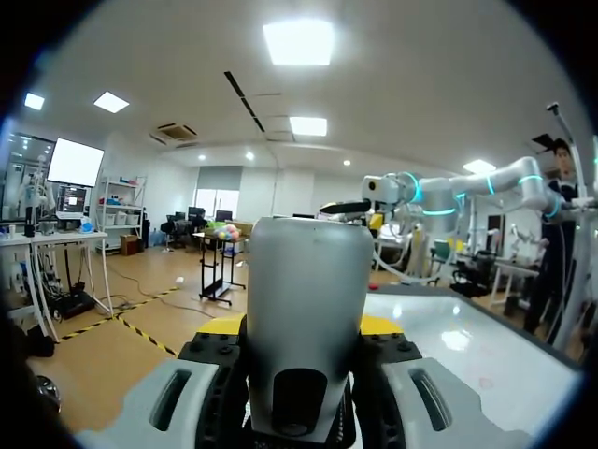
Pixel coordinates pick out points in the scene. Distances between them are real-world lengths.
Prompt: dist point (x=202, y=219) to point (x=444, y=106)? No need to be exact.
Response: 552 cm

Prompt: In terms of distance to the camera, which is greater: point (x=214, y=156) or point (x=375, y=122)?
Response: point (x=214, y=156)

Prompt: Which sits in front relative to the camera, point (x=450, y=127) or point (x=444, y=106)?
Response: point (x=444, y=106)

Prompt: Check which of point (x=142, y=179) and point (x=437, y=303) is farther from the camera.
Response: point (x=142, y=179)

